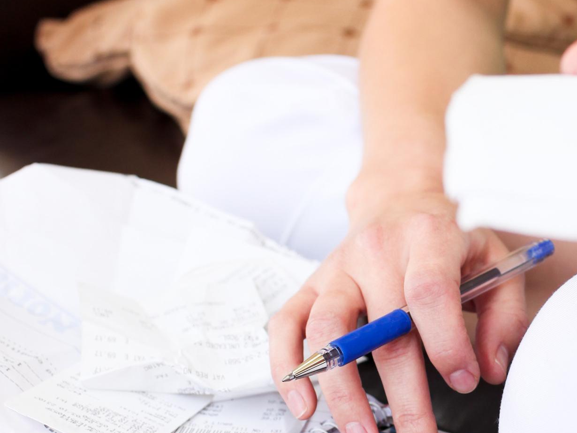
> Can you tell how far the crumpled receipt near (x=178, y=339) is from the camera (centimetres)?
approximately 63.8 centimetres
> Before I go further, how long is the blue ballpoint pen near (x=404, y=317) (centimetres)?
approximately 13.8 centimetres
